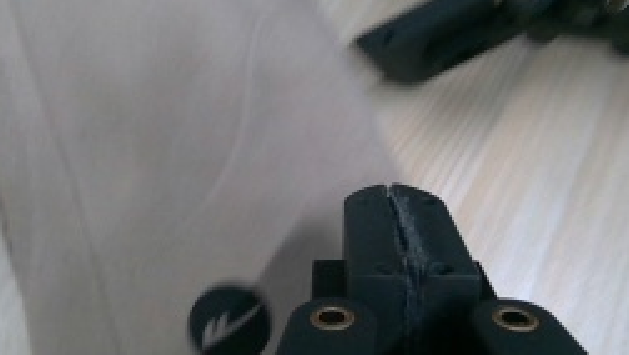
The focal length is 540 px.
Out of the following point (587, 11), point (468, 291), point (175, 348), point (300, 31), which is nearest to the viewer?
point (468, 291)

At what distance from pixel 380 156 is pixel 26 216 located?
95 millimetres

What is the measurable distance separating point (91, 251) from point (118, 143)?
3.4 centimetres

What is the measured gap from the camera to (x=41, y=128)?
14.0 cm

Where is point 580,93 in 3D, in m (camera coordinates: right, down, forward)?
(0.092, -0.029, 0.184)

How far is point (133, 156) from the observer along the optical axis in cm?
14.2

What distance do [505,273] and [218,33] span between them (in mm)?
113

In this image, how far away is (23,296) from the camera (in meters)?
0.13

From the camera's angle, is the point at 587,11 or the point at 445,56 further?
the point at 445,56

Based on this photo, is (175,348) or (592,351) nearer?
(175,348)

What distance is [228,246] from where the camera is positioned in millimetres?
131

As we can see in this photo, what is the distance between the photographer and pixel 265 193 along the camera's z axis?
0.476 feet

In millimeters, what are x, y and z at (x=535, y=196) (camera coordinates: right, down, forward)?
(67, 6, 161)

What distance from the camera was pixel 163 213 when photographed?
0.435 feet

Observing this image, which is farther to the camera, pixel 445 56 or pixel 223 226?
pixel 445 56

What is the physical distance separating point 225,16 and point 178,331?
0.349ft

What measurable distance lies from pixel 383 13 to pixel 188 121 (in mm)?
81

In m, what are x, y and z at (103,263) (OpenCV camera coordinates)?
(-0.045, 0.019, 0.119)

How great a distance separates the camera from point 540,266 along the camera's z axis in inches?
5.91

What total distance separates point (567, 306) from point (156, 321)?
10.8 centimetres

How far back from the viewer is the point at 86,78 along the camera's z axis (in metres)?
0.15

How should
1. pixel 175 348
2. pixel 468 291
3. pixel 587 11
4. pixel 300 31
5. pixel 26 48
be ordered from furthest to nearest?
pixel 300 31, pixel 26 48, pixel 587 11, pixel 175 348, pixel 468 291

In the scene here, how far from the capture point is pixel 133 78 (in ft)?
0.52
